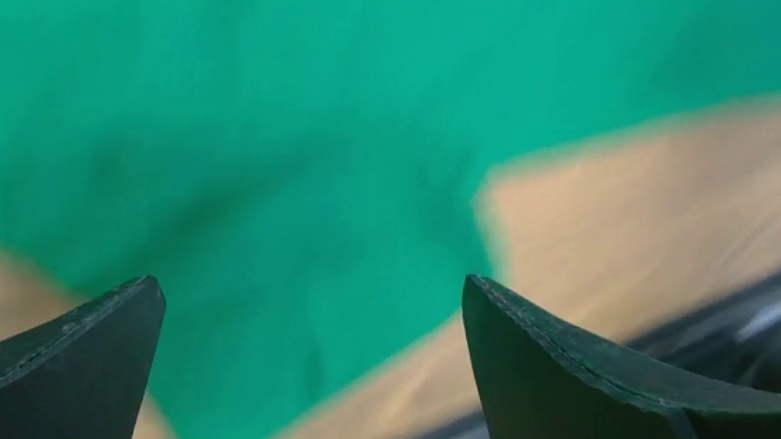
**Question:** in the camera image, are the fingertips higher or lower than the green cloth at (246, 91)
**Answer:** lower

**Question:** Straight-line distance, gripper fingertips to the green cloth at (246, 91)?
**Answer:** 3.6 in

